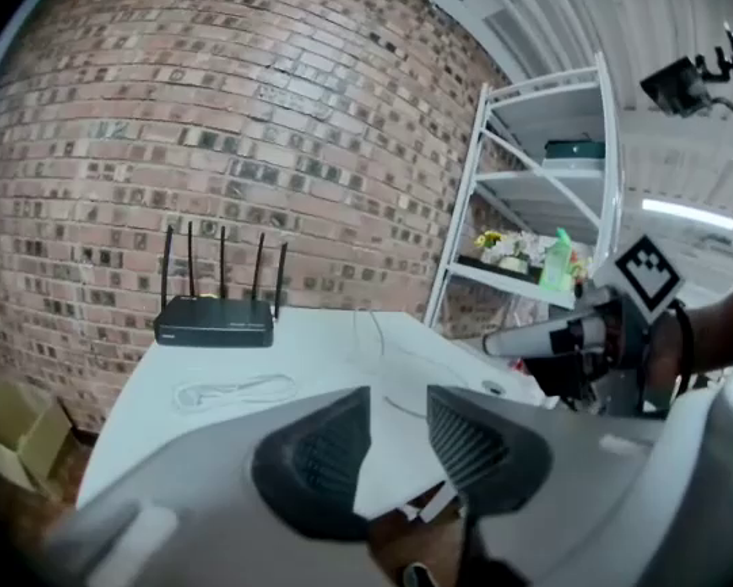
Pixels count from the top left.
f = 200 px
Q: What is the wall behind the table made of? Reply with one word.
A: Brick
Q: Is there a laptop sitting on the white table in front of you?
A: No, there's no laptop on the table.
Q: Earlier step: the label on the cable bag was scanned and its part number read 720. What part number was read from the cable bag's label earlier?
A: The part number read was 720.
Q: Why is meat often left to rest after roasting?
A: So it keeps more of its juices
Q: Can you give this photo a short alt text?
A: A gripper reaches over a white table holding a black router with upright antennas, beside a brick wall.
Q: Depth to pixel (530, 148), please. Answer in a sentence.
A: Measured from the camera, pixel (530, 148) is 79.4 centimetres away.
